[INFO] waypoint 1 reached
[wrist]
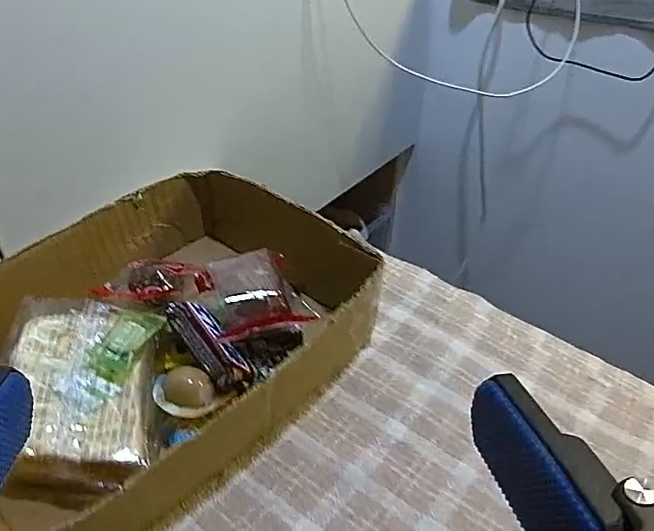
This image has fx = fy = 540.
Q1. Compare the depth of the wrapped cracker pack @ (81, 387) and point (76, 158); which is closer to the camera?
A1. Looks like the wrapped cracker pack @ (81, 387).

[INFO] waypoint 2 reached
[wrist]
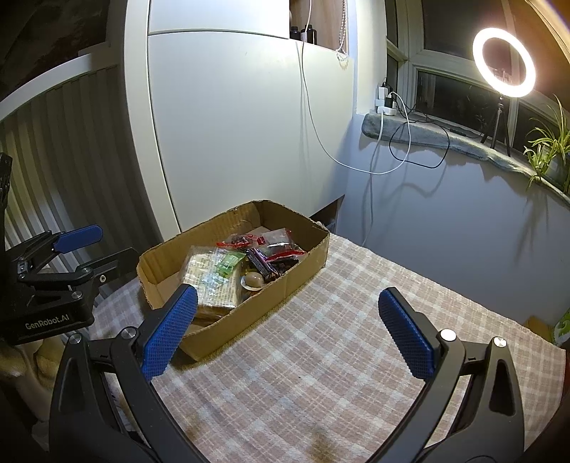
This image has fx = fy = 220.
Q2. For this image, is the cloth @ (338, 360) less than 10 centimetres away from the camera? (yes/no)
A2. No

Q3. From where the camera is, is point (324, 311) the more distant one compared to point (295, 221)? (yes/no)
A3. No

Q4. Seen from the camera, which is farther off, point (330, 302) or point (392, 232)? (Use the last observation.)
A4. Probably point (392, 232).

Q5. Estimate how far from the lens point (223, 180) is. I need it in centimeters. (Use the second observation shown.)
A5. 42.2 centimetres or so.

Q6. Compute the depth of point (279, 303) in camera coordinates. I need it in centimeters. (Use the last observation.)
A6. Around 29.5 centimetres.

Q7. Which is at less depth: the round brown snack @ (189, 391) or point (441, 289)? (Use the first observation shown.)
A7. The round brown snack @ (189, 391) is closer.

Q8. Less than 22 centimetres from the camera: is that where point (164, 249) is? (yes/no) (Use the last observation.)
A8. No

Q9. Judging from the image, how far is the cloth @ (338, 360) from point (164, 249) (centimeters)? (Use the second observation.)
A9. It comes to 29.5 centimetres.

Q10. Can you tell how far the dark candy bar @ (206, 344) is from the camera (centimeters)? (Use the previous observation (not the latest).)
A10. The depth is 28.5 centimetres.

